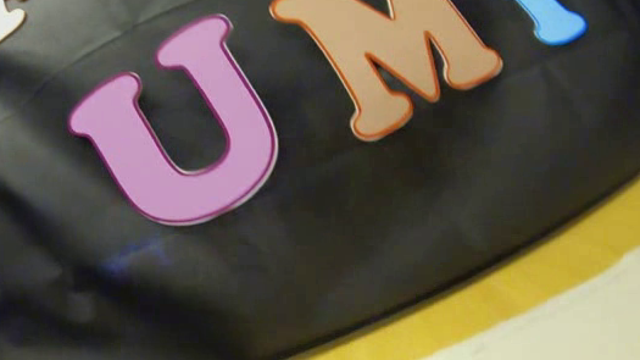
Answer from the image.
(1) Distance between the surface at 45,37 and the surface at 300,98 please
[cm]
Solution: 46.8
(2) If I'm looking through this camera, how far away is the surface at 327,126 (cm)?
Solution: 56.8
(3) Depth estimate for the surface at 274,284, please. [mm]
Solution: 576
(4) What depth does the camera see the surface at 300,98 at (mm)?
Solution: 565
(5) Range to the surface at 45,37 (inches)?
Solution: 20.7
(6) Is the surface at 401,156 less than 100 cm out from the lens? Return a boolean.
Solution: true
